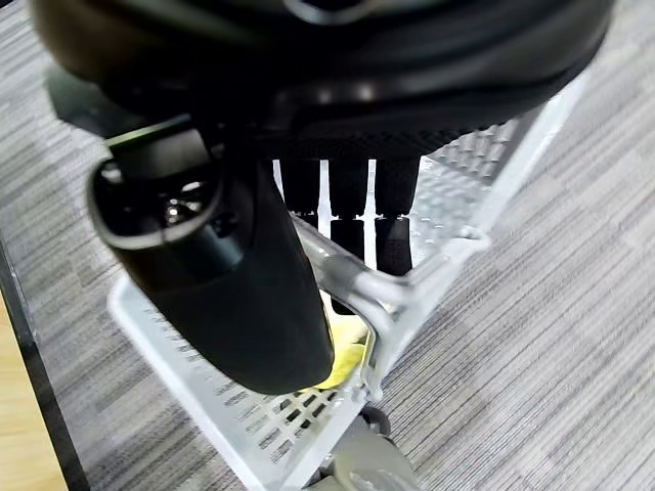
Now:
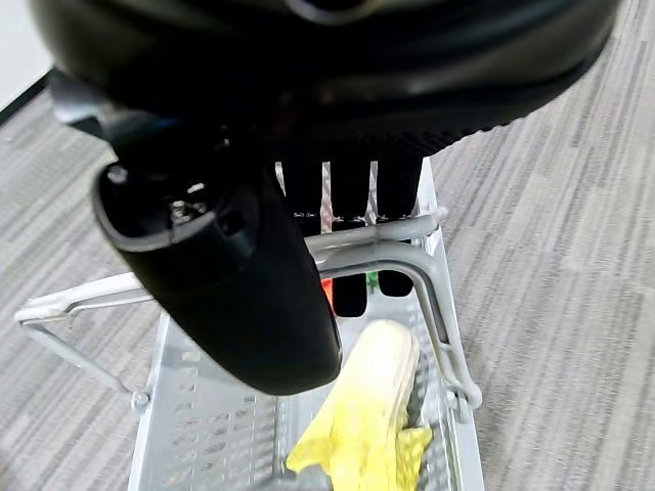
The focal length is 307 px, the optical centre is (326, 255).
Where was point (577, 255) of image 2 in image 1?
[640, 233]
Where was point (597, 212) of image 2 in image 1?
out of view
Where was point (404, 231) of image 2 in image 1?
moved
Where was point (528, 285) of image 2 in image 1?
[580, 245]
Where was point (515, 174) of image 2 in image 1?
[617, 143]
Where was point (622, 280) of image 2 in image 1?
out of view
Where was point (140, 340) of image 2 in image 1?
hidden
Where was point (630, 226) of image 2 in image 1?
out of view
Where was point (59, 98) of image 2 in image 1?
on the gripper
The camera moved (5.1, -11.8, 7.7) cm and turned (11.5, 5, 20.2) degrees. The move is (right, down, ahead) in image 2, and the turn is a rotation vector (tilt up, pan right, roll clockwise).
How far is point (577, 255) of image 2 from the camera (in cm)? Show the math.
Match in image 1: (640, 233)
Lens distortion: small
With the camera's turn undone = (640, 233) rotated by (-11.5, -5, -20.2) degrees = (569, 201)
Parallax in y = 201 - 255 = -54 px
Pixels from centre = 201 - 255 = -54 px
Depth = (focal length * move down - pixels from centre * move ahead) / parallax = (307 * (-11.8) - (-54) * 7.7) / (-54) = (-3622.6 - (-415.8)) / (-54) = -3206.8 / (-54) = 59.4 cm
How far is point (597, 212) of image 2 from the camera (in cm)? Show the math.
Match in image 1: out of view, so can't triangulate
Depth by eye: about 62.2 cm
